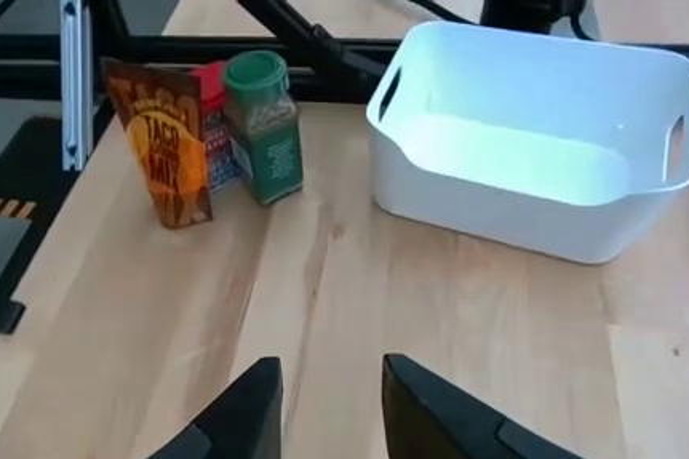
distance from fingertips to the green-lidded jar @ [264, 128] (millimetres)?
~283 millimetres

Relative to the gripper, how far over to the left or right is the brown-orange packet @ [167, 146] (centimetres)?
9.1 centimetres to the left

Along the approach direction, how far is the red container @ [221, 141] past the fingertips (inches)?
~12.7 inches

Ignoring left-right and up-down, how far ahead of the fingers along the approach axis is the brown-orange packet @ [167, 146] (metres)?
~0.285 metres

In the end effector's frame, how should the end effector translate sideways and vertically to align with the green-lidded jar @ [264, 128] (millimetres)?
21 millimetres to the left, 33 millimetres up

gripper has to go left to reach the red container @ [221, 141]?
Yep

